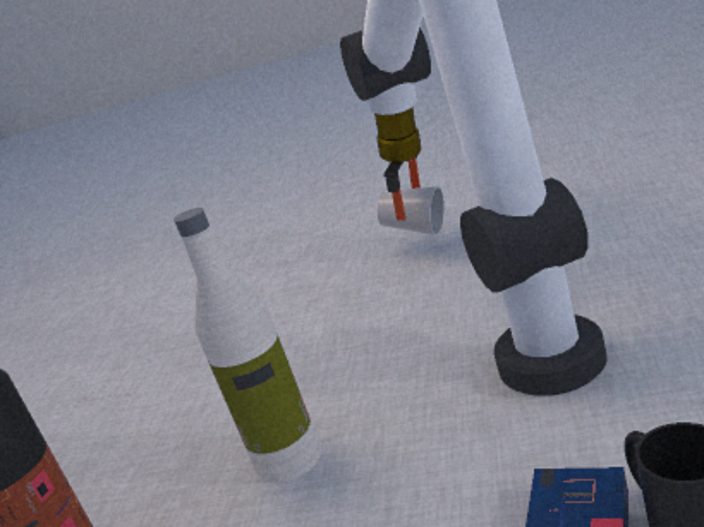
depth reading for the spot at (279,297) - 1261 millimetres
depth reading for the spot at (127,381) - 1148 millimetres
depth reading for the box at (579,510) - 627 millimetres
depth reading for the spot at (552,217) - 761 millimetres
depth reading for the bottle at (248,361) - 764 millimetres
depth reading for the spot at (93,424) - 1061 millimetres
